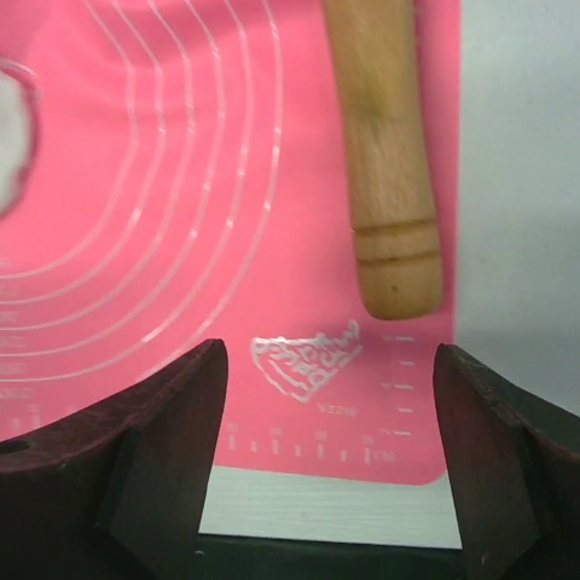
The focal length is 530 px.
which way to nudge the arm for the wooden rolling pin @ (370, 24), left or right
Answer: Right.
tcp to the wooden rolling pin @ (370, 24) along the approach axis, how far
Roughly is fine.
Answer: Around 0.08 metres.
